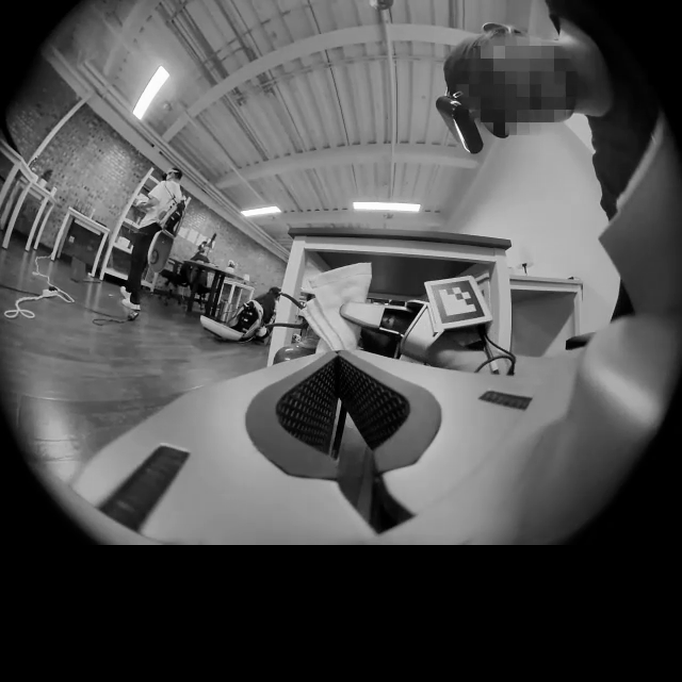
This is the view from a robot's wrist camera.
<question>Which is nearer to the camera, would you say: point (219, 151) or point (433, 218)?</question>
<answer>point (219, 151)</answer>
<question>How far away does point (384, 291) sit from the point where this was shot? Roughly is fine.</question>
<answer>around 1.4m</answer>
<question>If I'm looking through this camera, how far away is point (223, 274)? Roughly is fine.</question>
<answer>around 2.1m</answer>
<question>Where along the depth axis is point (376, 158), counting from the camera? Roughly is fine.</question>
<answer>around 2.1m</answer>
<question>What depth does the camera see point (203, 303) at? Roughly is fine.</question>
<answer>around 2.6m</answer>
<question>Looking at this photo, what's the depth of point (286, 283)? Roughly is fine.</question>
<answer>around 0.5m</answer>
